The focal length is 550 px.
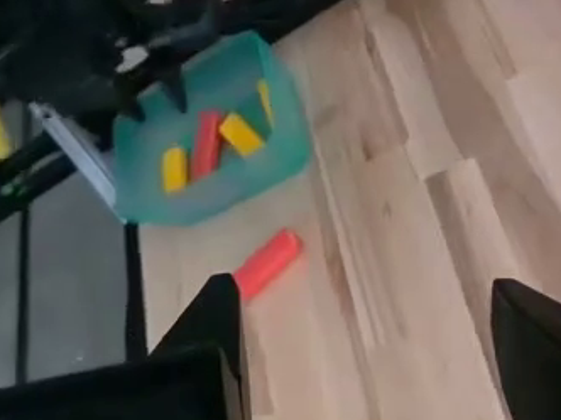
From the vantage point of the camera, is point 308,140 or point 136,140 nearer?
point 308,140

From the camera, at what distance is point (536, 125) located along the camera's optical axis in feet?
1.255

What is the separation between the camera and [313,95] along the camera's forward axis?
527mm

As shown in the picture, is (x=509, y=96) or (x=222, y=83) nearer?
(x=509, y=96)

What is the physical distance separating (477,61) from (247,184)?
234 mm

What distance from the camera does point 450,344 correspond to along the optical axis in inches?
14.91

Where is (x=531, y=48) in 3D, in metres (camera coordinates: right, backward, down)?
(0.196, -0.402, -0.128)

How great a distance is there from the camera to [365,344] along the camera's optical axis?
420 millimetres

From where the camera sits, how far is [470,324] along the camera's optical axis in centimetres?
37.3

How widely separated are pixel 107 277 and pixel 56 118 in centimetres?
152.2

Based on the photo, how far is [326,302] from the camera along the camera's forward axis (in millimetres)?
452

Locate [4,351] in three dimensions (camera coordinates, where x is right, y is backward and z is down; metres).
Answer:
(-1.034, -2.294, 0.542)

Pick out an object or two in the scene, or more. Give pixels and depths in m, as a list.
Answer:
- table [384,358]: 0.407 m

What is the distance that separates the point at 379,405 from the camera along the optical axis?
399mm

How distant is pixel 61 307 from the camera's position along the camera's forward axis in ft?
7.088

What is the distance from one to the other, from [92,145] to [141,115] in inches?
4.94

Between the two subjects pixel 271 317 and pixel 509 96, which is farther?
pixel 271 317

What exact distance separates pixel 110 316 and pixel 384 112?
5.569 feet
